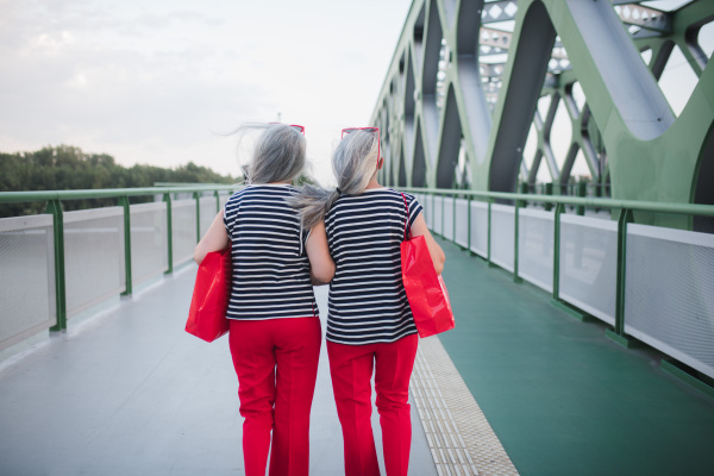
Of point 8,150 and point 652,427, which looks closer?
point 652,427

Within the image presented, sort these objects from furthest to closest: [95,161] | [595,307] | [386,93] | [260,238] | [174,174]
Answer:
[386,93] → [174,174] → [95,161] → [595,307] → [260,238]

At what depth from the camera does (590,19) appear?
6.38 metres

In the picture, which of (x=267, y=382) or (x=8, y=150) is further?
(x=8, y=150)

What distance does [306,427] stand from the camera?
2117 mm

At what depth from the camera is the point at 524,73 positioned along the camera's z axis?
9.67 metres

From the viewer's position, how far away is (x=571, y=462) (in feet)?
8.07

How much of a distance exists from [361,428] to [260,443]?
1.22 feet

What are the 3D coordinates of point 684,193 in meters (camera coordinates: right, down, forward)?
(2.59, -0.35, 4.44)

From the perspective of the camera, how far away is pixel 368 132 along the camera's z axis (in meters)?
2.09

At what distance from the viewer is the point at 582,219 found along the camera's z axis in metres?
4.95

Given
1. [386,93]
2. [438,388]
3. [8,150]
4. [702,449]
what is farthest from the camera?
[386,93]

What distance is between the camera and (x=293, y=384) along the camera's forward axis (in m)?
2.07

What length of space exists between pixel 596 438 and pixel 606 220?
2.32 metres

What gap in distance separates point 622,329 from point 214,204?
7374 mm

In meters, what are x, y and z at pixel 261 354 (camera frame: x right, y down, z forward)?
(-0.35, 0.43, 2.06)

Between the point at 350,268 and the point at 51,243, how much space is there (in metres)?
3.32

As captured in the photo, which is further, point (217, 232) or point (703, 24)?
point (703, 24)

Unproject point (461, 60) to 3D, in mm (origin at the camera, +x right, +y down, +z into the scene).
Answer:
(2513, -4293, 13555)

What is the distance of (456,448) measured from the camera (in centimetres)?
260

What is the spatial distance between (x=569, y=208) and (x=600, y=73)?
65.2 feet

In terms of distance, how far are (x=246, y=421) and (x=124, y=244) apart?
4.36 m

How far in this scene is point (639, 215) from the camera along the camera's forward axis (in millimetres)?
4820
